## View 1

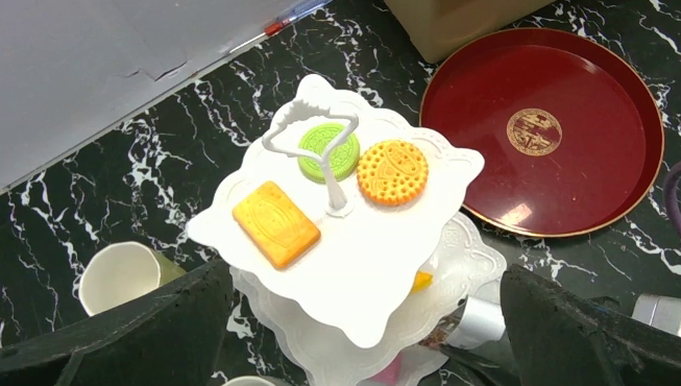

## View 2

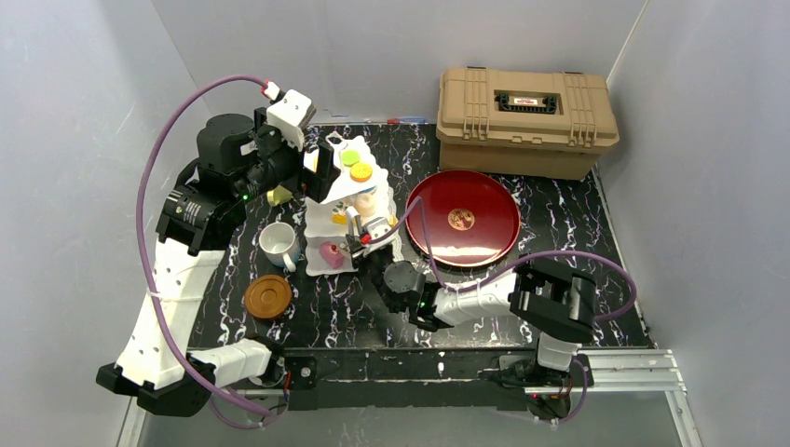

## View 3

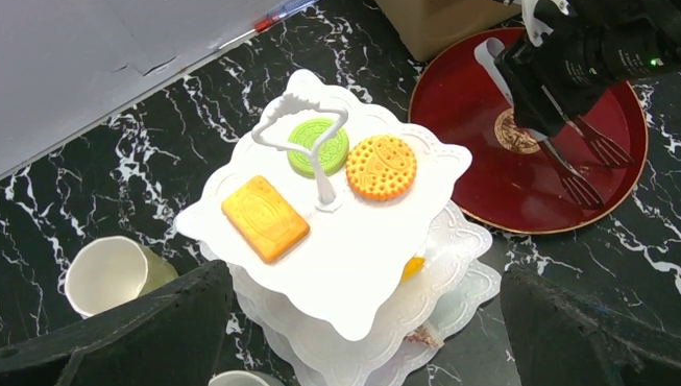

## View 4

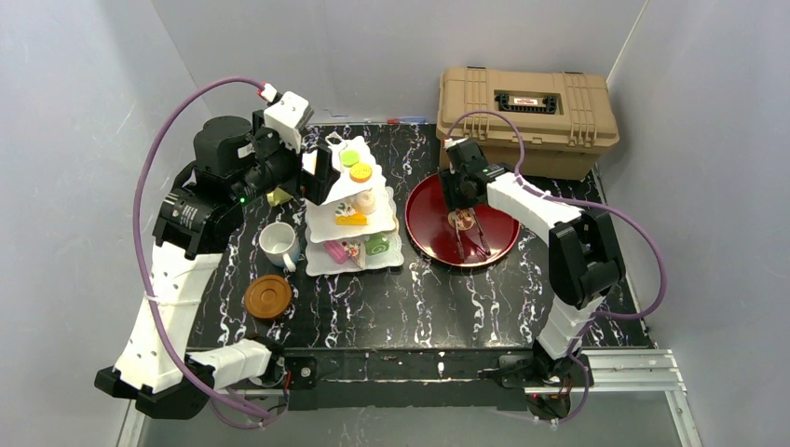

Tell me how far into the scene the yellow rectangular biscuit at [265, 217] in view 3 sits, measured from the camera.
The depth is 0.298 m.
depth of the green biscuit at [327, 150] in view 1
The camera is 0.254 m from the green biscuit at [327, 150] in view 1.
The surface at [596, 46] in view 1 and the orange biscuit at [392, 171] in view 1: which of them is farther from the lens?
It would be the surface at [596, 46] in view 1.
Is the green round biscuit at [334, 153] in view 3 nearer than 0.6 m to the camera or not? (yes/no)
yes
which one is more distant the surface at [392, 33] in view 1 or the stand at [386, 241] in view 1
The surface at [392, 33] in view 1 is farther.
